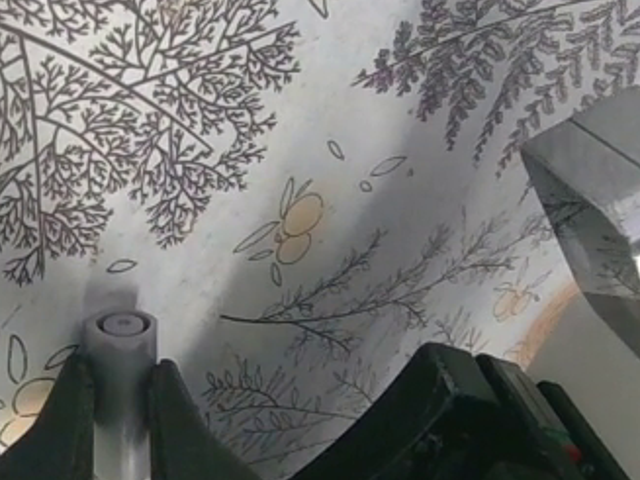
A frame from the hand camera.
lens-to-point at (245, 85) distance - 0.136 m
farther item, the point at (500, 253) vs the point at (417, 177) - The point at (500, 253)
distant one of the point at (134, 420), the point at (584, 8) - The point at (584, 8)
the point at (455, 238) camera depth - 0.212 m
